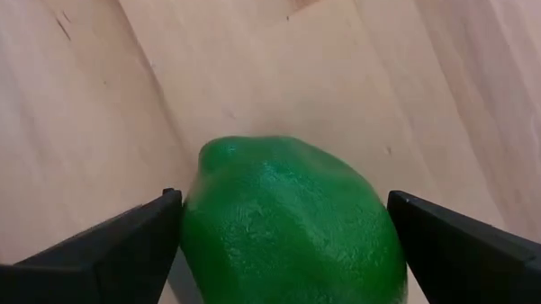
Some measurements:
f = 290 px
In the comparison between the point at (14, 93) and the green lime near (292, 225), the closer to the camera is the green lime near (292, 225).
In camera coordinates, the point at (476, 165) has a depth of 12.5 centimeters.
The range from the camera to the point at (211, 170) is 9.6 centimeters.
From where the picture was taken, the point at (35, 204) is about 14.6 centimeters away.
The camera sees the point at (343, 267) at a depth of 7.5 centimeters.
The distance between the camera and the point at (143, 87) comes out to 13.5 centimeters.
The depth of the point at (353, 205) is 8.4 centimeters.
